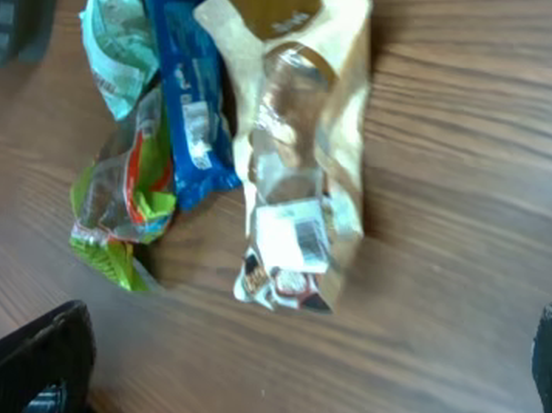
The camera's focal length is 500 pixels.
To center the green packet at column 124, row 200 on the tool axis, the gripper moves 14cm left and 12cm down.
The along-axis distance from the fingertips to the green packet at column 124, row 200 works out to 24cm.
